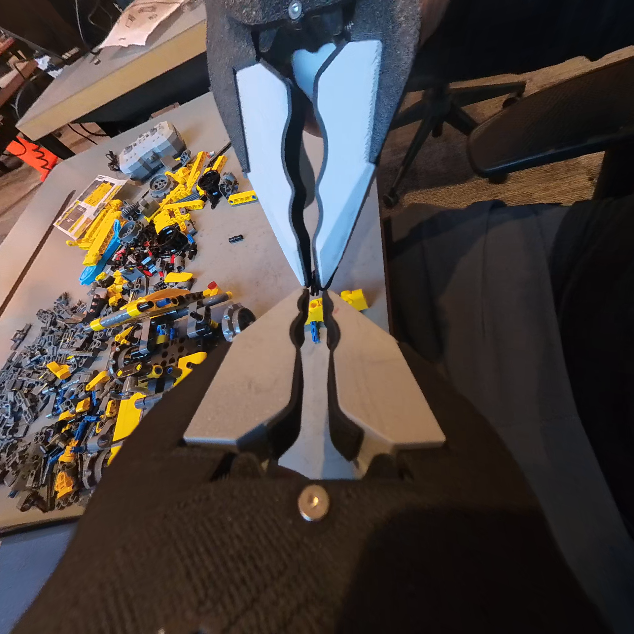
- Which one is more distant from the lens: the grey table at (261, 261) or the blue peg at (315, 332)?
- The grey table.
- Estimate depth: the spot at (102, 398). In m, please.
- 0.254m.
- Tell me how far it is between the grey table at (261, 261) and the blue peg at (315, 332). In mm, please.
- 108mm.
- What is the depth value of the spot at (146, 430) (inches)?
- 2.6in.
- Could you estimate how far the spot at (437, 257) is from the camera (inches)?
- 11.6in.
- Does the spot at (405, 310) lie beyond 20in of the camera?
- No.
